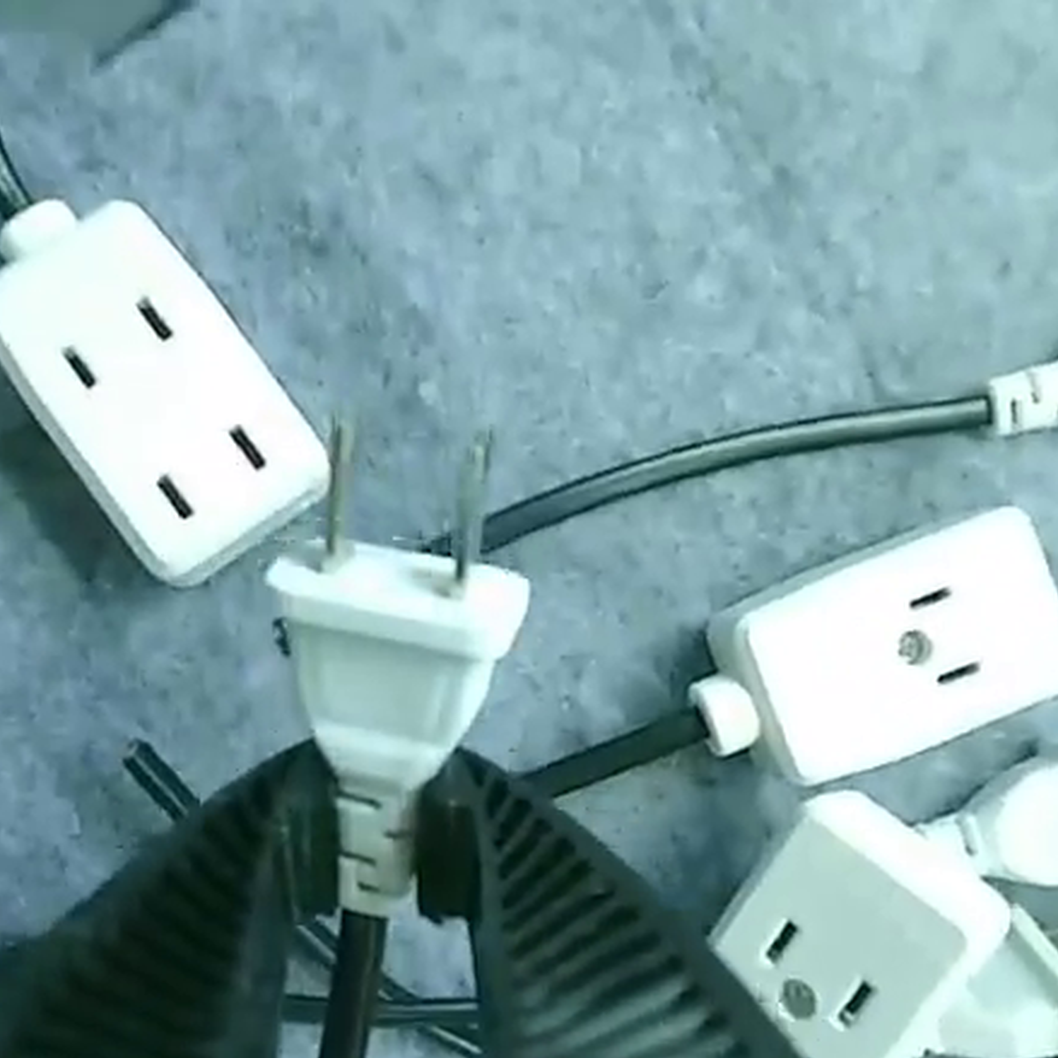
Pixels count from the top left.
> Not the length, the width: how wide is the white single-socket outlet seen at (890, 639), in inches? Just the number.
1.2
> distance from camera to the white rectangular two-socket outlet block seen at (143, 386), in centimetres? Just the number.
15.3
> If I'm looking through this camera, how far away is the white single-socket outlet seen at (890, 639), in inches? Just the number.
6.5
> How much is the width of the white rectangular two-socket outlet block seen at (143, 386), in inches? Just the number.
1.2
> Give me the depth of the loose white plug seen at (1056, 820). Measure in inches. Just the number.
6.9
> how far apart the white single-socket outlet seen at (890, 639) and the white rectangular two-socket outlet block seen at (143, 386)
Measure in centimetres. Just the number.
11.6
